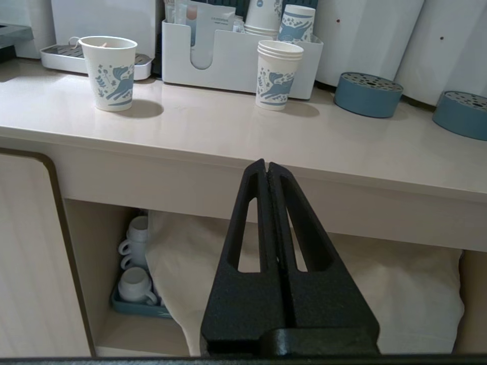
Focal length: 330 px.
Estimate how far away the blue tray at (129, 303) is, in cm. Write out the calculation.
True size ≈ 11.9 cm
Endpoints: (111, 296), (160, 317)
Size in the image = √((160 - 111)² + (317 - 296)²) = 53 px
Distance = focal length × true size / size in the image = 330 × 11.9 / 53 = 74.1 cm
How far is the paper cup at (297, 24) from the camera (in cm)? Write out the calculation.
True size ≈ 5.6 cm
Endpoints: (281, 22), (313, 27)
Size in the image = √((313 - 281)² + (27 - 22)²) = 32 px
Distance = focal length × true size / size in the image = 330 × 5.6 / 32 = 57.7 cm
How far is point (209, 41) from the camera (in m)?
0.569
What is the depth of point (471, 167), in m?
0.486
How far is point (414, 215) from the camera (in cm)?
45.8
